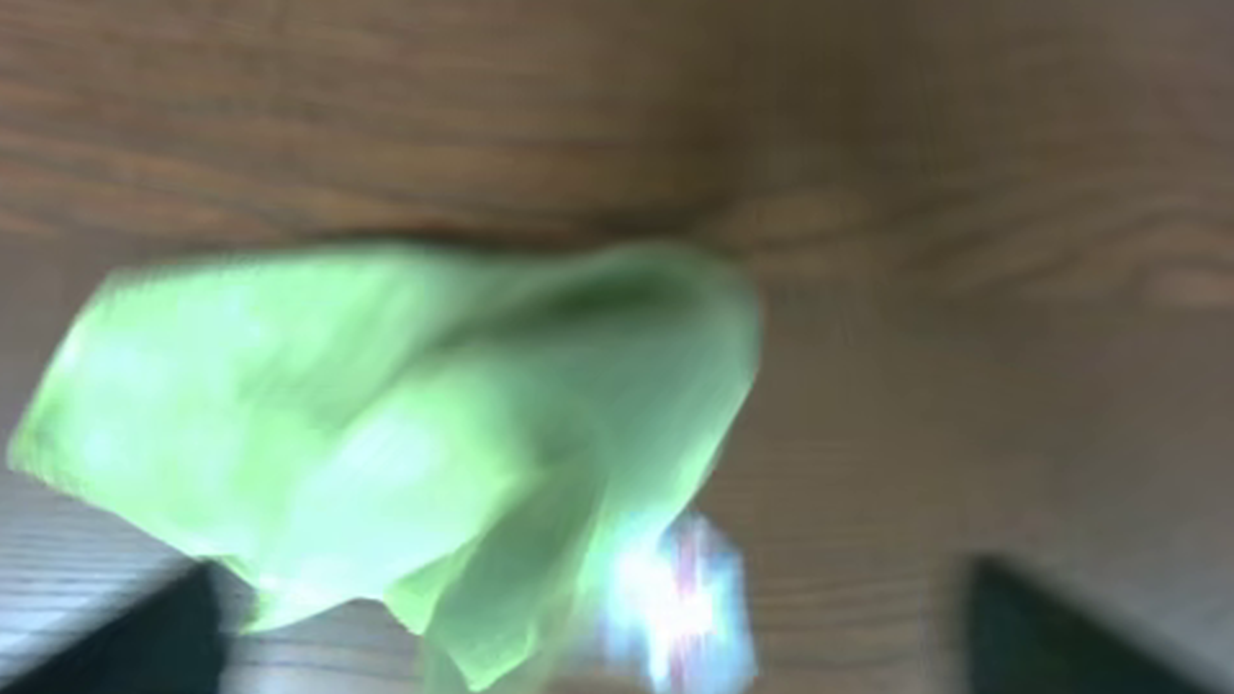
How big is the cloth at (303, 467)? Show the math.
Actual span ≈ 26.6 cm
Endpoints: (11, 467), (710, 467)
Span in the image = 710 - 11 = 699 px
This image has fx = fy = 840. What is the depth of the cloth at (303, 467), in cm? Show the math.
Distance = focal length * actual span / span in the image = 840 * 26.6 / 699 = 32.0 cm
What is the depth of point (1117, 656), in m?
0.068
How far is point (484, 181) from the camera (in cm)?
33.8
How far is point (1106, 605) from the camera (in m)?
0.377
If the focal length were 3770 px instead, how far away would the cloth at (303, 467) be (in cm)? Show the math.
Distance = focal length * actual span / span in the image = 3770 * 26.6 / 699 = 143.5 cm
